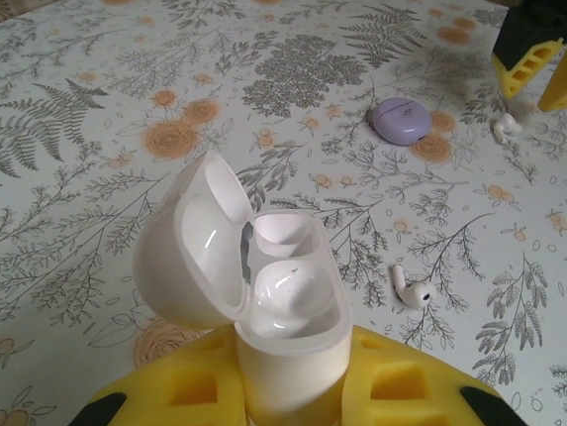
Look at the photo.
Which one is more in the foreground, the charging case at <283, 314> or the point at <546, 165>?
charging case at <283, 314>
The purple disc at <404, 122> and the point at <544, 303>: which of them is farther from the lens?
purple disc at <404, 122>
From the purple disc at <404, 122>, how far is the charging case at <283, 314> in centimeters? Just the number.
29
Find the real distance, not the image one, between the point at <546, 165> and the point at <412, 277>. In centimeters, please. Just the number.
18
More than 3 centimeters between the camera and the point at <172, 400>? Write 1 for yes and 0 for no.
1
